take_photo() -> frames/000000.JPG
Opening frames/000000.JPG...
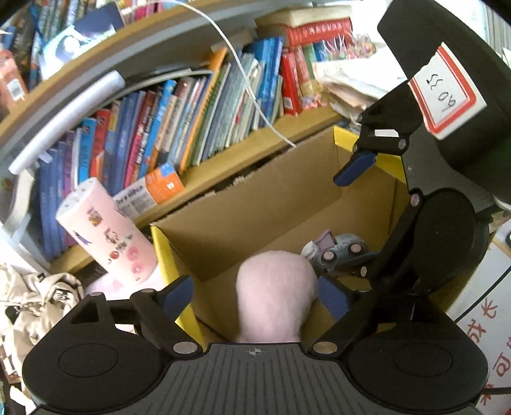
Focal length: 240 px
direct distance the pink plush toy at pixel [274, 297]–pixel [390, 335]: 13.6 centimetres.
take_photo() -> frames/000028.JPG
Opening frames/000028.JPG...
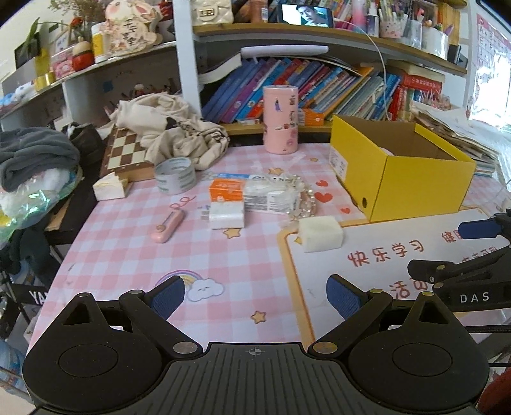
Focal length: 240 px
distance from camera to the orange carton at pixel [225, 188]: 37.3 centimetres.
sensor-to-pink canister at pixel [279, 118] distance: 50.8 centimetres.
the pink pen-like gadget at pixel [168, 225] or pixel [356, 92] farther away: Pixel [356, 92].
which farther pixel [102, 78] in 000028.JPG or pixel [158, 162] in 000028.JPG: Pixel [102, 78] in 000028.JPG.
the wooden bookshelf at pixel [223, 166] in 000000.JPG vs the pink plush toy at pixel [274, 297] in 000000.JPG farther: The wooden bookshelf.
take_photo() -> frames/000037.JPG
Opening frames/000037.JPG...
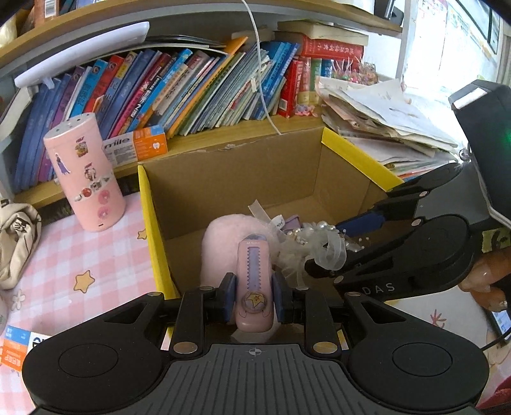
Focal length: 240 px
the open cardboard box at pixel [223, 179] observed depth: 27.5 centimetres.
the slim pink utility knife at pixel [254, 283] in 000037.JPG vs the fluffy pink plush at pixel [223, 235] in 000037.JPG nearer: The slim pink utility knife.
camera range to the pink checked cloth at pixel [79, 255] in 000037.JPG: 27.4 centimetres.
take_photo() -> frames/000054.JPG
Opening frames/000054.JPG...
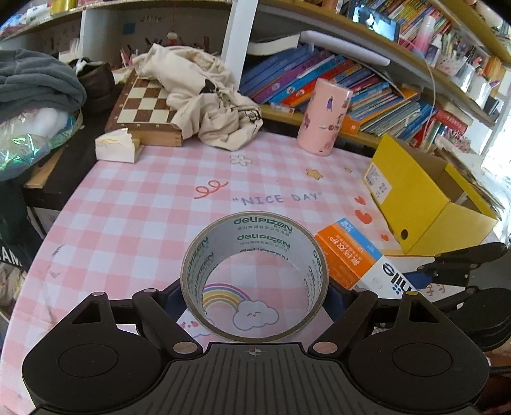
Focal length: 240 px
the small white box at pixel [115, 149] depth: 32.8 centimetres.
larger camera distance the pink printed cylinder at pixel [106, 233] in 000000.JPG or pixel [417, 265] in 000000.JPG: The pink printed cylinder at pixel [106, 233] in 000000.JPG.
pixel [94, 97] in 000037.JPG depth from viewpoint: 30.8 centimetres.
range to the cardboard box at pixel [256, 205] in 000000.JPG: 27.0 centimetres.
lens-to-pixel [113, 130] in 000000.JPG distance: 33.9 centimetres.
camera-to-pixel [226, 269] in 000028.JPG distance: 29.9 centimetres.
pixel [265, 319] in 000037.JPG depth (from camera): 12.6 centimetres.
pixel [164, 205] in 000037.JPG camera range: 25.8 centimetres.
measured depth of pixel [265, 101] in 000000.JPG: 44.7 centimetres.
